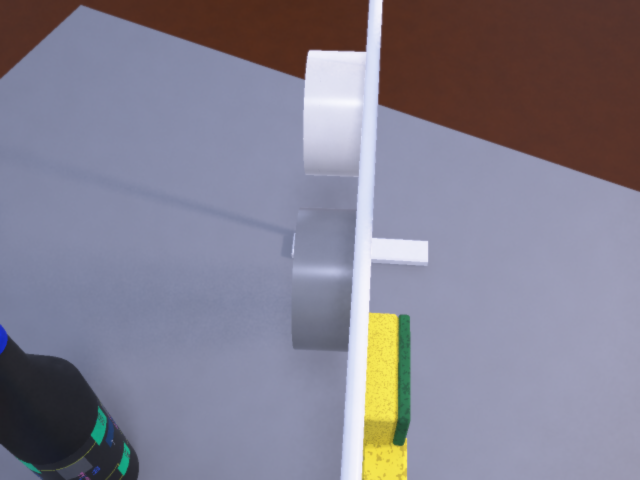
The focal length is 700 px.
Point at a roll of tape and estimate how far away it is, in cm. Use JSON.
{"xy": [333, 112], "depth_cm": 50.5}
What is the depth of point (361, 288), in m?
0.36
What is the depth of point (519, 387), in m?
0.74
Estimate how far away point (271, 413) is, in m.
0.72
